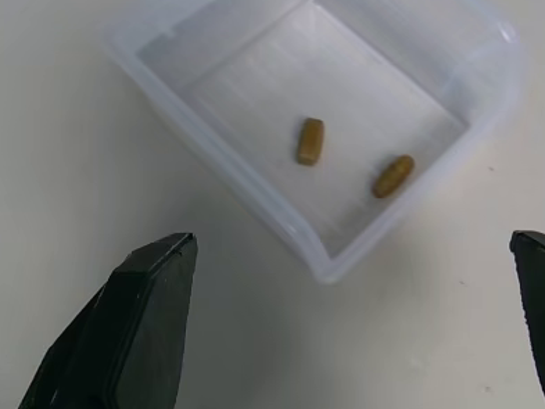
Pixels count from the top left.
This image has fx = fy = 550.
Q1. Report the point-to-point distance between the surface at (339, 22) and the surface at (512, 275). Reply in plain English.
A1. Close to 13 centimeters.

Q2. I need to know if the surface at (339, 22) is closer than 9 centimeters to the camera. Return a boolean.
A2. false

Q3. How far is the surface at (512, 275) from where the picture was taken? Reply in plain English.
A3. The depth is 19 centimeters.

Q4. the depth at the surface at (504, 33)? Reply in plain English.
A4. Depth: 22 centimeters.

Q5. How far from the camera would you say the surface at (323, 337) is? Reply in plain English.
A5. The camera is 18 centimeters from the surface at (323, 337).

